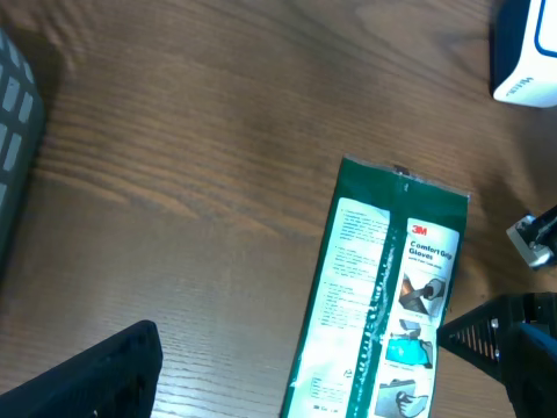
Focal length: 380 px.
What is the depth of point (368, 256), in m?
0.358
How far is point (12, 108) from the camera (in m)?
0.259
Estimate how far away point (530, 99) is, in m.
0.420
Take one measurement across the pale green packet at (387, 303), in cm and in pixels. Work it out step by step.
Physical span ~ 13.3 cm
Edges: (313, 287), (443, 316)
Span in the image = sqrt((443 - 313)**2 + (316 - 287)**2) = 133 px
